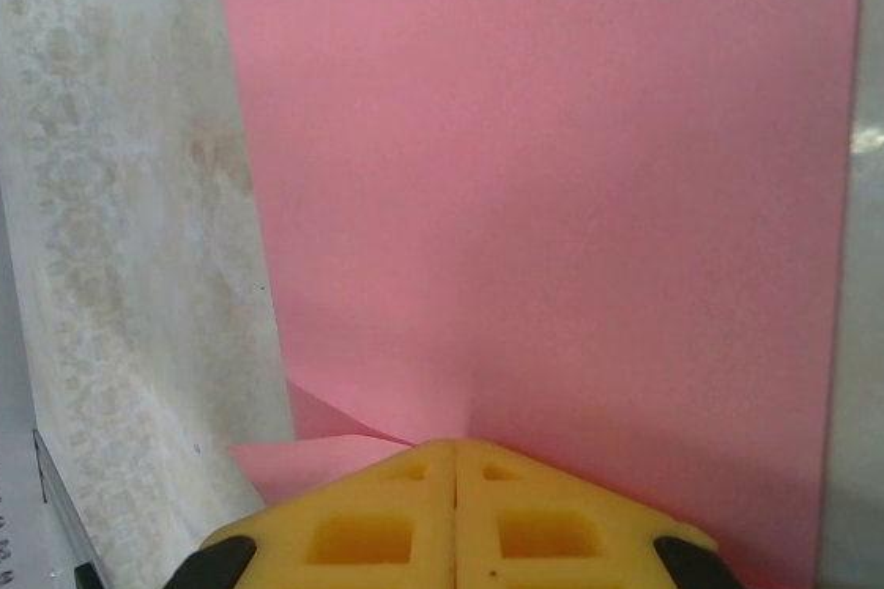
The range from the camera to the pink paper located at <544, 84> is 8 cm.
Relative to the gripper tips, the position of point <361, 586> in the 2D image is lower.
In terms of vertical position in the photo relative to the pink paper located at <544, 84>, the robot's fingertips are further down.
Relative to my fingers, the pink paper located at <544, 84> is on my right.
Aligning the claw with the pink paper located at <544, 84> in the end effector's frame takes 1 cm right and 6 cm up.
